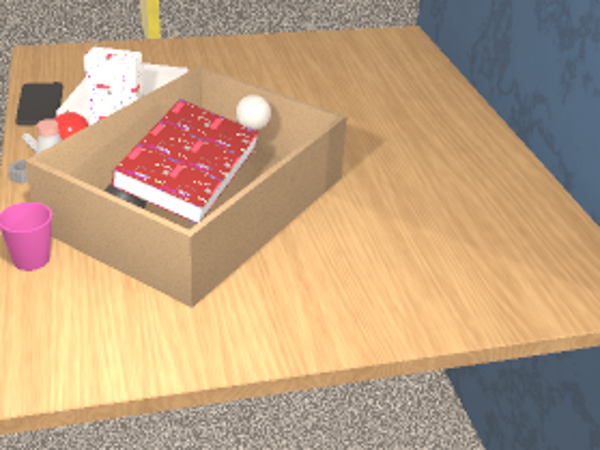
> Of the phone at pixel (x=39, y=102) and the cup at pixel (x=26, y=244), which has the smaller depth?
The cup.
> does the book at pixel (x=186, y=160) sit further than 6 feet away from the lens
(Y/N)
N.
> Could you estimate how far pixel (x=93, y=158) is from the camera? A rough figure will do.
Approximately 4 feet.
